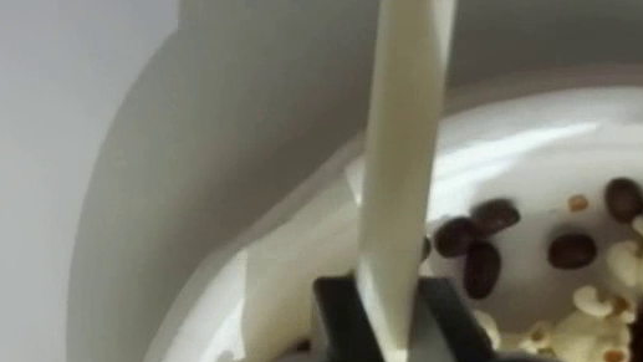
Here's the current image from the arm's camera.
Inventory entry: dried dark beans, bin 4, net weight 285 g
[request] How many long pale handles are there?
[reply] One
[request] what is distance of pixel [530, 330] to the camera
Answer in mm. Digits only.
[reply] 212
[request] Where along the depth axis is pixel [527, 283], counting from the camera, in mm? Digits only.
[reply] 219
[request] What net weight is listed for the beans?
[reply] 285 g
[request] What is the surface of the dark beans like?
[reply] The dark beans look smooth and slightly shiny.
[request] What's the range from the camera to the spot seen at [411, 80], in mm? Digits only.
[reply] 154
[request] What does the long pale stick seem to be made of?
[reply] Possibly plastic or wood
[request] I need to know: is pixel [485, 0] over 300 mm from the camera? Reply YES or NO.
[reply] NO
